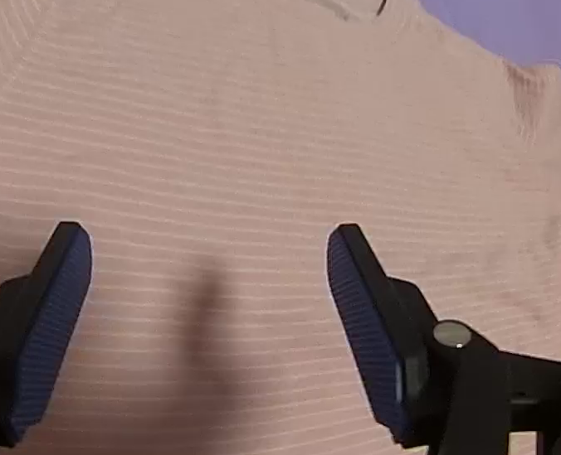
The surface at column 348, row 229 appears at a camera distance of 12.0 centimeters.
Along the camera's viewing axis, the surface at column 515, row 207 is 29.9 centimeters out.
Straight-line distance, the surface at column 300, row 447 to the surface at column 301, row 370: 3.2 centimeters.
distance from the surface at column 193, row 26 to the surface at column 348, row 229 is roughly 15.3 centimeters
